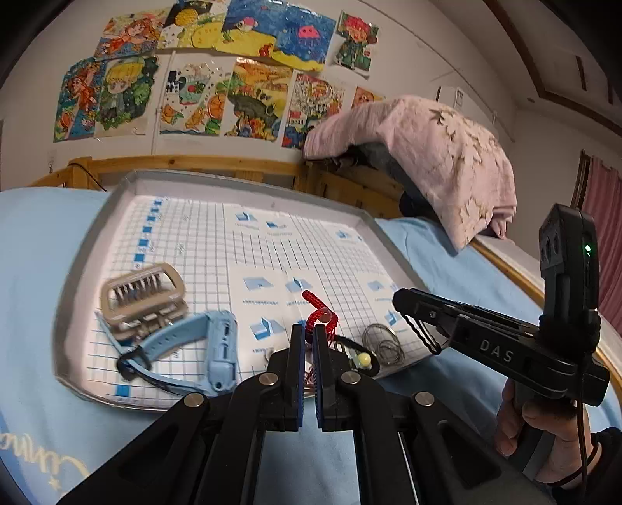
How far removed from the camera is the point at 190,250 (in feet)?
0.672

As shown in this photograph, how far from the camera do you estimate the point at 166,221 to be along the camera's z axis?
8.57 inches

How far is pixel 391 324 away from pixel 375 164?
0.591 meters

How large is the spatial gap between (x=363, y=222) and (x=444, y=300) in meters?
0.239

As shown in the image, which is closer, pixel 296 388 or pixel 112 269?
pixel 296 388

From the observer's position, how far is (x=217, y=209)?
0.891 feet

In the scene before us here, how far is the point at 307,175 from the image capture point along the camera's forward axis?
3.371ft

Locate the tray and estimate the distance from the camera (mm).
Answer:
(248, 187), 292 mm

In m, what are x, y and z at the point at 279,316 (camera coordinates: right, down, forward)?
(-0.024, 0.039, 0.198)

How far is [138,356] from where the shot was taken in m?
0.106

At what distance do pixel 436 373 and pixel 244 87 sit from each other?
1.091m

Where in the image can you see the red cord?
(317, 310)

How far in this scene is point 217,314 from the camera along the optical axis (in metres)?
0.135

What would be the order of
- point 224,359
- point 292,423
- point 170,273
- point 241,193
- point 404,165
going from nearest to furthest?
point 292,423, point 224,359, point 170,273, point 241,193, point 404,165

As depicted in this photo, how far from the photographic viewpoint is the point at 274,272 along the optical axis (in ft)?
0.766

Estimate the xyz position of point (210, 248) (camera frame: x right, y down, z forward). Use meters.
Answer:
(-0.094, -0.022, 0.218)

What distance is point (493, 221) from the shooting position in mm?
612

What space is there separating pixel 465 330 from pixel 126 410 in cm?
20.4

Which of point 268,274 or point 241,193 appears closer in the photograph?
point 268,274
